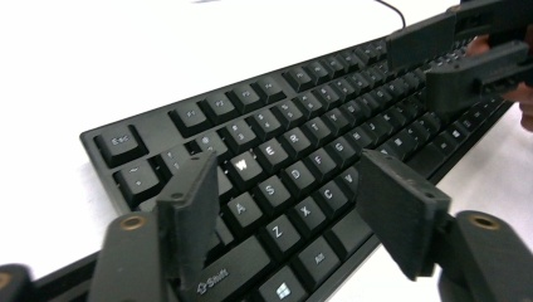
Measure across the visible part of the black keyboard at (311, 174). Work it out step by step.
True size ≈ 13.8 cm
Edge pixels: (277, 69), (344, 277)
Apparent size = √((344 - 277)² + (277 - 69)²) = 219 px
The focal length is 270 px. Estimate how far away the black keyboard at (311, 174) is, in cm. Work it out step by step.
Distance from the camera = focal length × true size / apparent size = 270 × 13.8 / 219 = 17.0 cm
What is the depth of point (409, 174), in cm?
7.9
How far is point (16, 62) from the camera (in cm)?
16.2
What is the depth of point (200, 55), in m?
0.210
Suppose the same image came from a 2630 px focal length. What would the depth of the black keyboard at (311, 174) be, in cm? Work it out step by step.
Distance from the camera = focal length × true size / apparent size = 2630 × 13.8 / 219 = 165.7 cm
